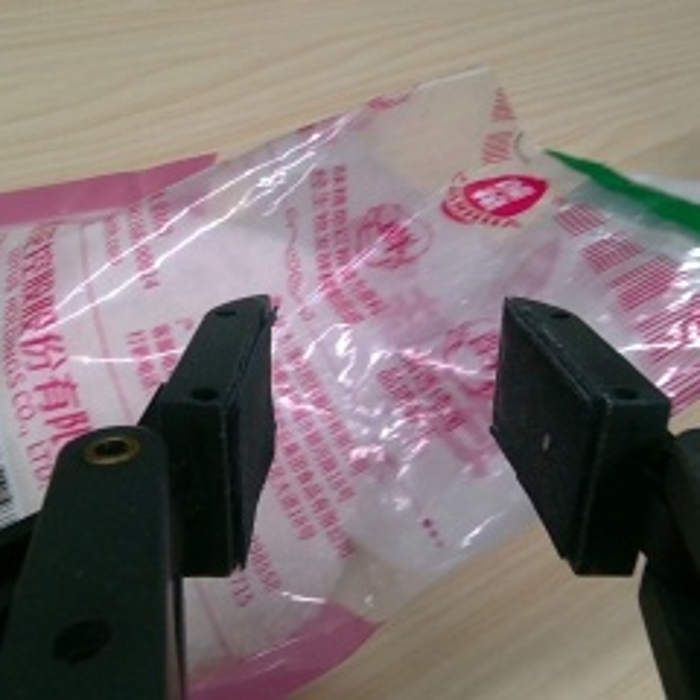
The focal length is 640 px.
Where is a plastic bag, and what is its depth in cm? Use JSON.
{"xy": [386, 220], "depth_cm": 15.8}
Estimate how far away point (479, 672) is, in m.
0.142
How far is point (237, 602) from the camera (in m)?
0.115
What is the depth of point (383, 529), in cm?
12.3
